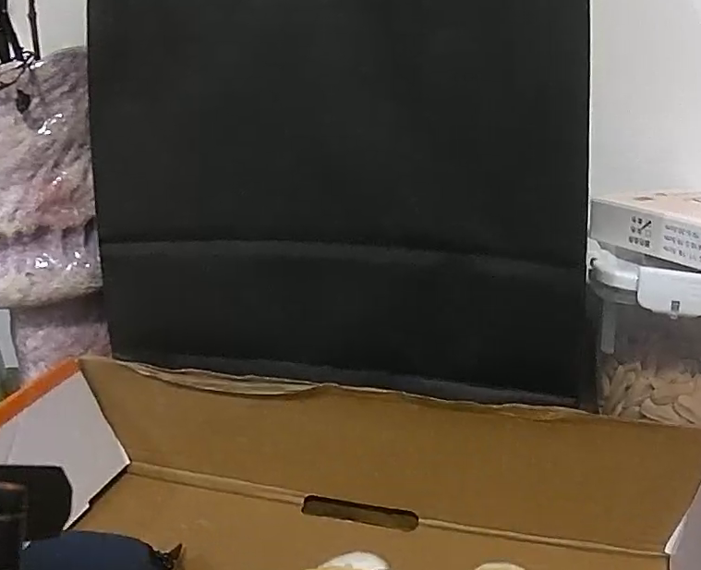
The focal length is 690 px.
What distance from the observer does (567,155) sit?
0.851 ft

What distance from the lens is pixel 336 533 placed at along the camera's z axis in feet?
0.996

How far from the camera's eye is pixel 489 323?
29.7 cm

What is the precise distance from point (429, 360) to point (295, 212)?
0.093 m

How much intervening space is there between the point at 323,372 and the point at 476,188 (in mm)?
117

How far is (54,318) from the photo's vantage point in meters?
0.394

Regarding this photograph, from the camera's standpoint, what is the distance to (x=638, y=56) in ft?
1.137

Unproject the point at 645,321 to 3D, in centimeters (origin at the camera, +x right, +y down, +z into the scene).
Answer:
(13.2, 1.2, 29.0)

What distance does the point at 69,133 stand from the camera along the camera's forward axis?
358 mm

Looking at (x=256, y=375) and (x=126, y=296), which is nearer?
(x=256, y=375)

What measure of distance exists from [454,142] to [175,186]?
14.2 centimetres

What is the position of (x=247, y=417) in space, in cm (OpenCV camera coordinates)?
(-5.0, 6.3, 32.3)

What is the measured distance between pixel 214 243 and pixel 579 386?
0.187 meters

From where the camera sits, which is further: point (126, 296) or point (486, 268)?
point (126, 296)

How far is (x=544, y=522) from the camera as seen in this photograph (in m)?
0.285

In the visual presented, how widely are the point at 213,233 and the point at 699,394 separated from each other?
9.68 inches

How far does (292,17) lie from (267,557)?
0.243 metres

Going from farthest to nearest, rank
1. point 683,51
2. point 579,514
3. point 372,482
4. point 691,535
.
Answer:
point 683,51
point 372,482
point 579,514
point 691,535

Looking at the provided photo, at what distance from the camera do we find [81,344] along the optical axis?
1.323 feet

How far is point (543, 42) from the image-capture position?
0.820ft

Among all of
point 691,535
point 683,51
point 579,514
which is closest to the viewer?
point 691,535

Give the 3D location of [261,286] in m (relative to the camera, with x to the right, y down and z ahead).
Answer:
(-0.043, 0.000, 0.335)
